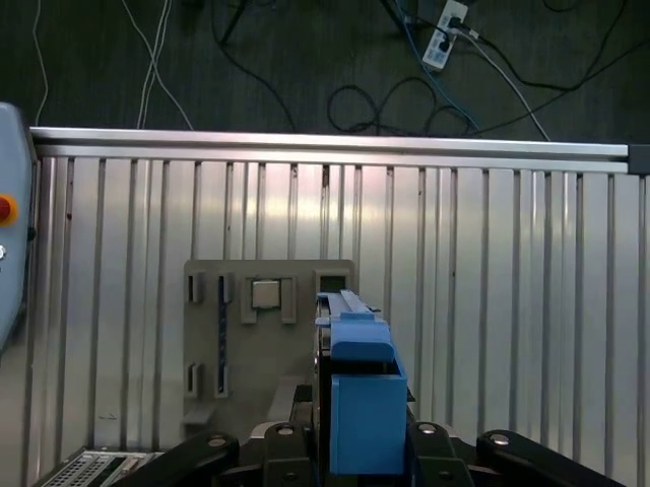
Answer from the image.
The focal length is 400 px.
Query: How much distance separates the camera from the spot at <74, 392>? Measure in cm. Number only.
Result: 49.1
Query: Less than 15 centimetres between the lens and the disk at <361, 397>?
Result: yes
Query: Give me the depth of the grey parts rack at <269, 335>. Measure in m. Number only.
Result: 0.486
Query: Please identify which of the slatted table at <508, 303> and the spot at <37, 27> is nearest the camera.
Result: slatted table at <508, 303>
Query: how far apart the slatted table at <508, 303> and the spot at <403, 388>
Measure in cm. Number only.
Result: 44.0
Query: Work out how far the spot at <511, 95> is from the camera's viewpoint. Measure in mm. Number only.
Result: 1366
